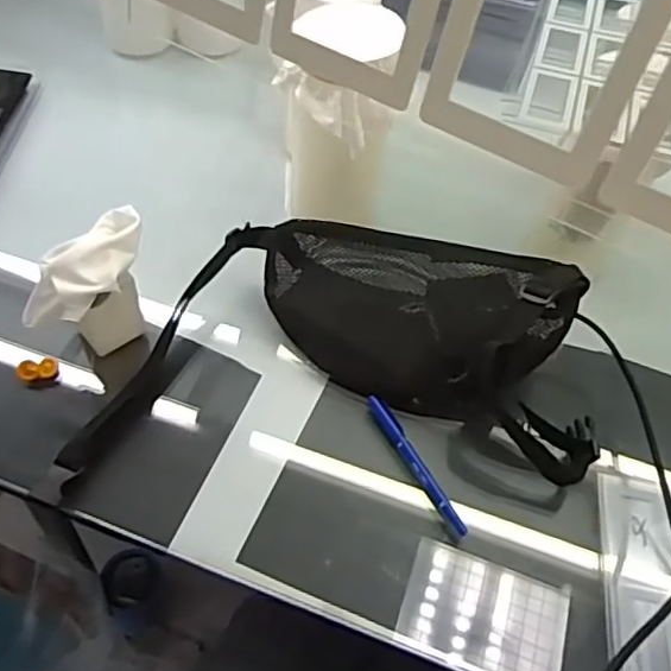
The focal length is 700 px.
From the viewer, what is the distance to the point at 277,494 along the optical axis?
60.5 cm

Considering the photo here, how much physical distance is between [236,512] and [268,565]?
0.053 m

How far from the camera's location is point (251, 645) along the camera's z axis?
0.689 meters

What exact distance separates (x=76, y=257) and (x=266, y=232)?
0.637 feet

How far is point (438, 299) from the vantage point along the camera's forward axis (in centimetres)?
68.3

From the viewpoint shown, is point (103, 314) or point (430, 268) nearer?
point (103, 314)

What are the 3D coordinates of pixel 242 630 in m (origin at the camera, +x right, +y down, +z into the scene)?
(-0.094, 0.295, 0.714)

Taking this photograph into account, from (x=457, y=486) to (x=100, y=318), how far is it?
1.238 feet

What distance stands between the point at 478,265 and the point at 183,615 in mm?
723

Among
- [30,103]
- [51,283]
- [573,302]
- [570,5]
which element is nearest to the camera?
[51,283]

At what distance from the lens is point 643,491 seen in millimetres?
646

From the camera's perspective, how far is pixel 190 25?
1.011 m

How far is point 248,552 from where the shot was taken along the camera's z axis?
1.881 feet

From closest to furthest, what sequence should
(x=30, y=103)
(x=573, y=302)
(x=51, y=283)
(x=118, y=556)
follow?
(x=51, y=283)
(x=573, y=302)
(x=30, y=103)
(x=118, y=556)

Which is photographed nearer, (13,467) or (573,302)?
(573,302)

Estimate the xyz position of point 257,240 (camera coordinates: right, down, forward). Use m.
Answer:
(-0.079, -0.096, 0.695)

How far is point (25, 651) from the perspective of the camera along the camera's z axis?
977 millimetres

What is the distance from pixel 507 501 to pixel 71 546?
539 millimetres

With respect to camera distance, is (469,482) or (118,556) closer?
(469,482)

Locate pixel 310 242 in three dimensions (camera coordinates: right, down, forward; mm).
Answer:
(-26, -94, 697)

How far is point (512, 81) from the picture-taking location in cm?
60.3

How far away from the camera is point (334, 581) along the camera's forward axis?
1.842 ft

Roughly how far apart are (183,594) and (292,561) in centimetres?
57.8
